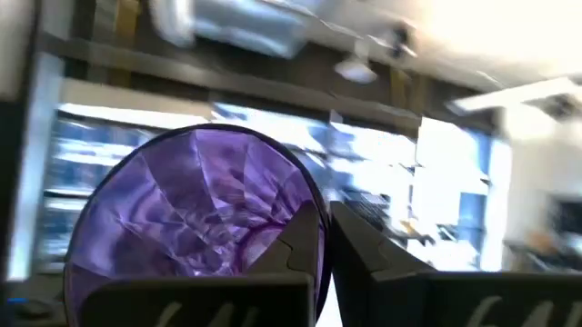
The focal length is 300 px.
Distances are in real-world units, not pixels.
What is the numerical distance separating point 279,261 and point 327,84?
4.458 m

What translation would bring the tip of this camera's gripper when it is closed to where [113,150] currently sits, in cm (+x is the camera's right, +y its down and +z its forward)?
(-209.2, -18.1, 321.7)

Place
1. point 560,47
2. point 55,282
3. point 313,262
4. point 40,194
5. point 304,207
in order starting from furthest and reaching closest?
1. point 560,47
2. point 40,194
3. point 55,282
4. point 304,207
5. point 313,262

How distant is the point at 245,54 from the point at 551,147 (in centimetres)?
462.9

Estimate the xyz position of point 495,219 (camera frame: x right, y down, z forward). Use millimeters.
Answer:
(3125, 864, 4623)

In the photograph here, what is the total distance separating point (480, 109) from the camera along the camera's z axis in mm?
4997

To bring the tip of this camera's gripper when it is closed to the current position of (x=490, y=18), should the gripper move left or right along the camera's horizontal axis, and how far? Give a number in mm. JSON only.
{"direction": "right", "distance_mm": 2319}

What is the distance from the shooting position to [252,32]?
3915mm

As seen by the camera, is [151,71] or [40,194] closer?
[40,194]

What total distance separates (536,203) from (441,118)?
1.823 metres

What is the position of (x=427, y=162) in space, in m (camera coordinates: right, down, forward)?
(2.048, -0.039, 4.612)

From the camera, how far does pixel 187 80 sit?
12.276ft

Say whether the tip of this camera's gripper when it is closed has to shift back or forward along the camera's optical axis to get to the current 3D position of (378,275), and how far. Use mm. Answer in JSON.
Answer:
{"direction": "back", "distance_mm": 51}

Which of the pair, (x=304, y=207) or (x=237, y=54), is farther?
(x=237, y=54)

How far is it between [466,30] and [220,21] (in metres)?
3.157

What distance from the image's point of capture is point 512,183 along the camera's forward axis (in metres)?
4.561

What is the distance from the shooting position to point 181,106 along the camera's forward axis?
3.697 metres

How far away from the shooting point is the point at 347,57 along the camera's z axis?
4492 millimetres

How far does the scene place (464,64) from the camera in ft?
14.338

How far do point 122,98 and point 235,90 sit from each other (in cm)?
135.1

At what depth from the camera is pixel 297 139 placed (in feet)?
13.617

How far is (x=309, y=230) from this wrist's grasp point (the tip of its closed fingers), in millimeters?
30

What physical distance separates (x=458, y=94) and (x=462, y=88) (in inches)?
5.26

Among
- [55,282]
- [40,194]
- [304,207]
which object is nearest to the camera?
[304,207]

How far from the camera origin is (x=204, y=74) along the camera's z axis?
381.8 cm

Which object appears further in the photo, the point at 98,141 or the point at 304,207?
the point at 98,141

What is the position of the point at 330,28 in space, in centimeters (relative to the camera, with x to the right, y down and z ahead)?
(48.9, -197.6, 427.5)
